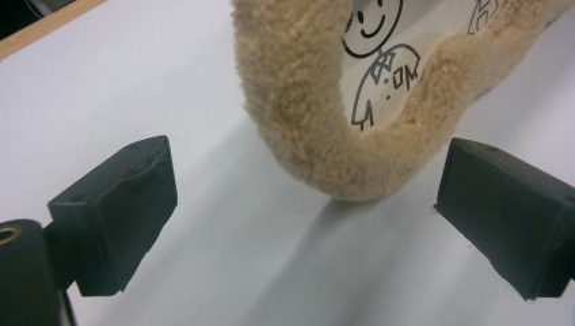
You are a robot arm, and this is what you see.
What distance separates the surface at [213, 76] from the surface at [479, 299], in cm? Roughly 21.0 cm.
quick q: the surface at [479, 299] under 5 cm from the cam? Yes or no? no
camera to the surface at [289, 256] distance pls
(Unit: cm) That's 14.0 cm.
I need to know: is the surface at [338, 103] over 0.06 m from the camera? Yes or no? yes
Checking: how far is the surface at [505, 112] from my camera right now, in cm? Estimated at 17.0 cm.
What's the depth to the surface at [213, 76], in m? I'd estimate 0.224 m.
